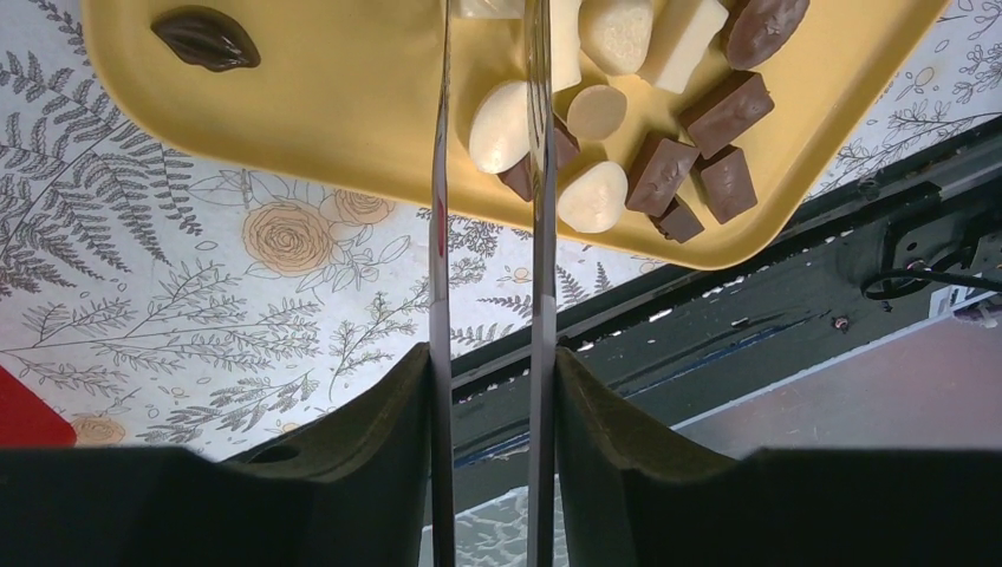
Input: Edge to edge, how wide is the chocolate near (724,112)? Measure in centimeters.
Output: 2.2cm
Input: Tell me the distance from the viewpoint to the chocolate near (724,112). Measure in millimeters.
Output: It's 216mm away.
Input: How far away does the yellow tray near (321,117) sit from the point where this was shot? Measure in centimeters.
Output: Roughly 20.1cm.
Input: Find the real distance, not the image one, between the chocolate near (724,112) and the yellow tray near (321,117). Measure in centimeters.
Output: roughly 16.8cm
